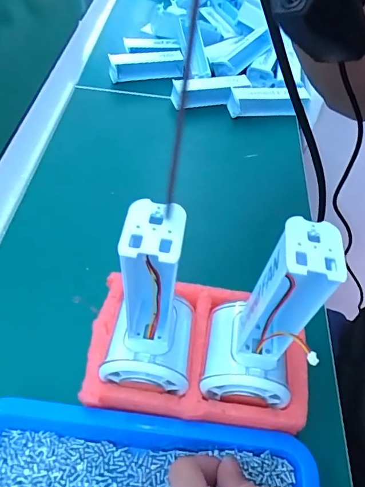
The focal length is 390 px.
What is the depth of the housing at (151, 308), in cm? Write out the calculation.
Edge pixels: (175, 203), (146, 385)
True size ≈ 10.0 cm
Size in pixels = √((175 - 146)² + (385 - 203)²) = 184 px
Depth = focal length × true size / size in pixels = 390 × 10.0 / 184 = 21.2 cm
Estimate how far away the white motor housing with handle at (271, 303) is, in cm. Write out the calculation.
Edge pixels: (302, 217), (219, 400)
True size ≈ 11.2 cm
Size in pixels = √((302 - 219)² + (400 - 217)²) = 201 px
Depth = focal length × true size / size in pixels = 390 × 11.2 / 201 = 21.7 cm
